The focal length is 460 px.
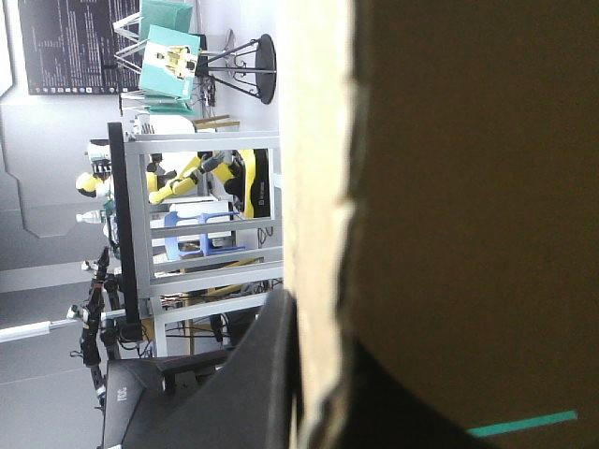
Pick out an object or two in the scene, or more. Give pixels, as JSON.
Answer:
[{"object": "board", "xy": [468, 186]}]

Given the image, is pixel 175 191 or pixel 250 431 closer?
pixel 250 431

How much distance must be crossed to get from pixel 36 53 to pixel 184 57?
2.504 metres

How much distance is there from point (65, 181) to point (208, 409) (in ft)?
18.066

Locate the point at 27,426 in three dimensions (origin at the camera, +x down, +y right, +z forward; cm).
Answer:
(156.6, -186.4, 324.7)

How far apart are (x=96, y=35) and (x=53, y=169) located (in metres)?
1.513

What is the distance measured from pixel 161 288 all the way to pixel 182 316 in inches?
6.27

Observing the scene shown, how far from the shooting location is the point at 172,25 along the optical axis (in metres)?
3.409

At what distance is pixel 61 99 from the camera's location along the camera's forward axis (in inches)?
193.57

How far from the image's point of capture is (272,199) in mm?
3117

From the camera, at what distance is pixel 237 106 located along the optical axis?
4.317 metres

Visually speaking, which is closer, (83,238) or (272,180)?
(272,180)

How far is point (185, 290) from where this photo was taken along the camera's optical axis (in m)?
1.890

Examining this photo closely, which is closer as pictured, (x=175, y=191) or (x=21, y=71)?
(x=175, y=191)

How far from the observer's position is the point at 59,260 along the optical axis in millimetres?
5036

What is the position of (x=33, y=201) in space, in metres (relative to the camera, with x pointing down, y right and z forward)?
(0.002, -2.765, 4.927)

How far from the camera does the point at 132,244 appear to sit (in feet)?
5.622

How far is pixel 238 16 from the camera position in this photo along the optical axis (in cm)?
405.3
